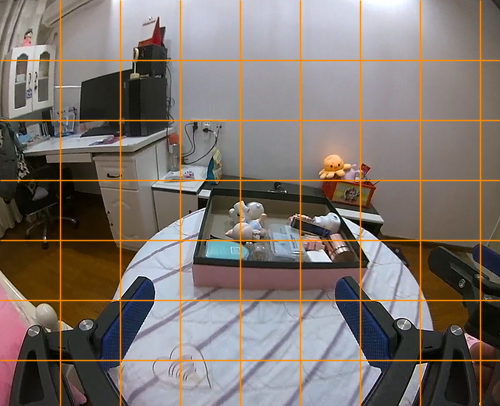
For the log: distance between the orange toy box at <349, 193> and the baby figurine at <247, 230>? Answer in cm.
114.5 cm.
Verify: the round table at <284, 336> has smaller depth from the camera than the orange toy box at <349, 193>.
Yes.
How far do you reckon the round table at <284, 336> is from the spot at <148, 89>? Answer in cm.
134.1 cm.
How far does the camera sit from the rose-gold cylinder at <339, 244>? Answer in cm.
36.5 cm.
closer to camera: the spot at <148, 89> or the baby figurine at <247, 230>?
The baby figurine at <247, 230>.
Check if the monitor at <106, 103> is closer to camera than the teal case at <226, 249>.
No.
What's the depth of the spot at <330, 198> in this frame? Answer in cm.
136.0 cm.
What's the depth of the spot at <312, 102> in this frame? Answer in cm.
129.4 cm.
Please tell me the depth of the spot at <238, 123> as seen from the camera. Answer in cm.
140.5 cm.
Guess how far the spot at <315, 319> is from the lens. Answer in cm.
27.3 cm.
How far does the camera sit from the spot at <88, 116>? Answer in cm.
125.7 cm.
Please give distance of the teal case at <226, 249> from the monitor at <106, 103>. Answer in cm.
155.4 cm.
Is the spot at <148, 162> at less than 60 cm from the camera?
No.
